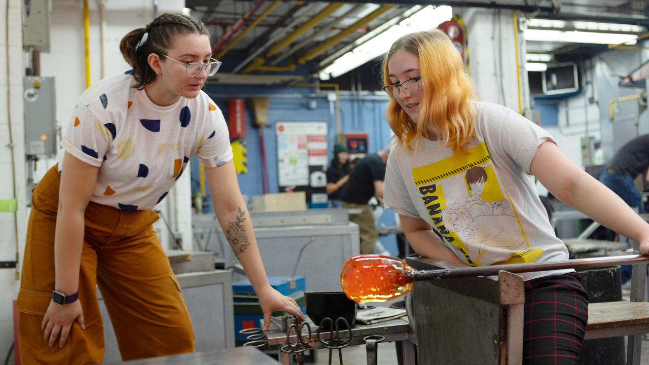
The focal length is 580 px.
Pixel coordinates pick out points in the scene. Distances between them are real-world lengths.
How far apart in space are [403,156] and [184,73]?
641 millimetres

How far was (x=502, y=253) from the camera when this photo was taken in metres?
1.47

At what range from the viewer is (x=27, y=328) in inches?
65.6

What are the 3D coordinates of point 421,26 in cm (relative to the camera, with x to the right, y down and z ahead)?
(102, -164, 614)

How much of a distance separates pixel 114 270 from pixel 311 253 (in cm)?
272

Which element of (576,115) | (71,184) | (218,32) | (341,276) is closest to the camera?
(341,276)

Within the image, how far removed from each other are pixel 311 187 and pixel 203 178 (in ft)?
5.90

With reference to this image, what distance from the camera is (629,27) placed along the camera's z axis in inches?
326

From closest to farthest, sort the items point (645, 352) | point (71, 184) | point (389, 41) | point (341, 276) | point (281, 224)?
1. point (341, 276)
2. point (71, 184)
3. point (645, 352)
4. point (281, 224)
5. point (389, 41)

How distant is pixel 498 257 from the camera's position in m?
1.48

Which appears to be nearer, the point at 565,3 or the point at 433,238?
the point at 433,238

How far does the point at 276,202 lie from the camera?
546 centimetres

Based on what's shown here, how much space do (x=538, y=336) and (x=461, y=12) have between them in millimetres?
4749

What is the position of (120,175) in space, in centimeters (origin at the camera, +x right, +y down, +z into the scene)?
(-58, -2, 167)

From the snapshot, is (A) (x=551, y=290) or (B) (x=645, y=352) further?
(B) (x=645, y=352)

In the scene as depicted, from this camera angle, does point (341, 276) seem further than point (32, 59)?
No

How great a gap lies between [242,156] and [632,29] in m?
5.99

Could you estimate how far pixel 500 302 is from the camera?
1.16 meters

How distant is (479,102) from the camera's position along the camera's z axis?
5.13 ft

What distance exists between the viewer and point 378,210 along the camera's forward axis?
8016 mm

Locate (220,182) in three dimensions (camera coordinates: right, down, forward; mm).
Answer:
(-327, -1, 1834)

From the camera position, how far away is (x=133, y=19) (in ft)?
14.7

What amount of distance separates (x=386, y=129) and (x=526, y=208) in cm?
877
